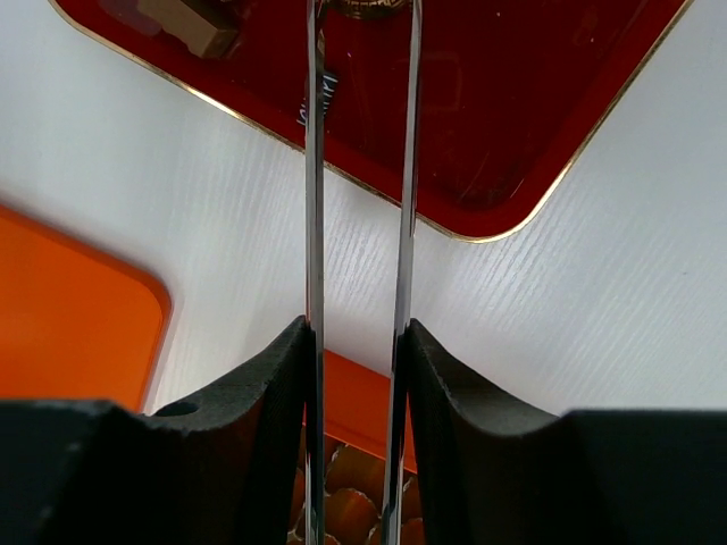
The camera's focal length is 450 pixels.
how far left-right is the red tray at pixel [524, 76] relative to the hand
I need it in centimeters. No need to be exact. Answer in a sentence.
The side-to-side move that centers the gripper on the red tray at pixel [524, 76] is 7 cm right.
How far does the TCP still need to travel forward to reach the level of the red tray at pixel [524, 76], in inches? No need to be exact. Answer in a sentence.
In the pointing direction, the distance still to close between the jaws and the red tray at pixel [524, 76] is 4 in.
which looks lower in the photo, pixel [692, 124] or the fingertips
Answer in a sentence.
In the photo, the fingertips appear lower than pixel [692, 124].
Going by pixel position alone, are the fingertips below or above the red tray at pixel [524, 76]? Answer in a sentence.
The fingertips appear below the red tray at pixel [524, 76] in the photo.
